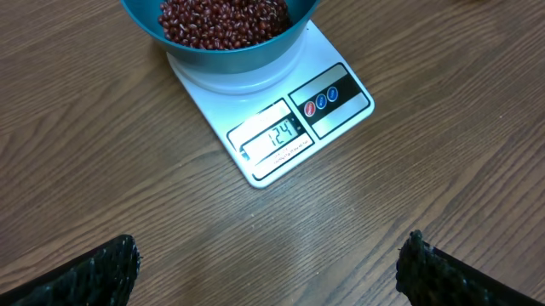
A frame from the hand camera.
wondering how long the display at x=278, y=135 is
53 millimeters
